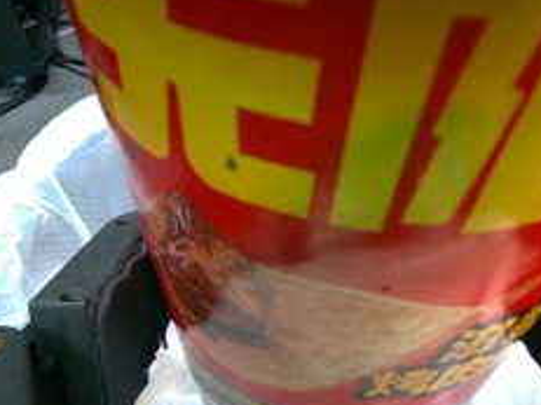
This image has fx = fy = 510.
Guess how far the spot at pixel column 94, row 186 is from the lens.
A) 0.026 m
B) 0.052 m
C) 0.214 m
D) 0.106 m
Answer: C
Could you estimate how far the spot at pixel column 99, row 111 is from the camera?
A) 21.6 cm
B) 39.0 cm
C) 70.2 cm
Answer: A
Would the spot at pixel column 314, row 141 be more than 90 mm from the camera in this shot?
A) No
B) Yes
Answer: A
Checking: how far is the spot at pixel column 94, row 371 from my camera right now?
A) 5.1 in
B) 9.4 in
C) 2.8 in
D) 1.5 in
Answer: C
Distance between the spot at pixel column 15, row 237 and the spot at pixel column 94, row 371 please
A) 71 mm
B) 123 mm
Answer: B
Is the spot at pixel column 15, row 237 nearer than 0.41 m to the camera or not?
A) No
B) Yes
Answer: B
